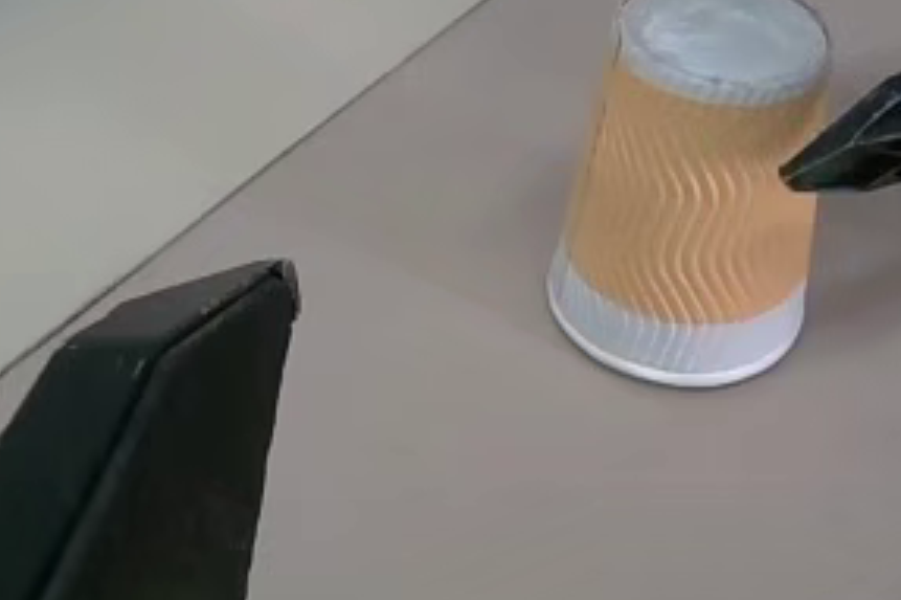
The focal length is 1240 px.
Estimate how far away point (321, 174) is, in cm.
36.7
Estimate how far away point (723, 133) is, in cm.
27.5
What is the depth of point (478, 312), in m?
0.33
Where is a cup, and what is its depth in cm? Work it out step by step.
Pixel: (682, 262)
Endpoints: (588, 149), (813, 209)
Apparent span = sqrt((813 - 588)^2 + (209 - 149)^2) = 233 px
True span ≈ 5.5 cm
Distance = focal length * true span / apparent span = 1240 * 5.5 / 233 = 29.3 cm
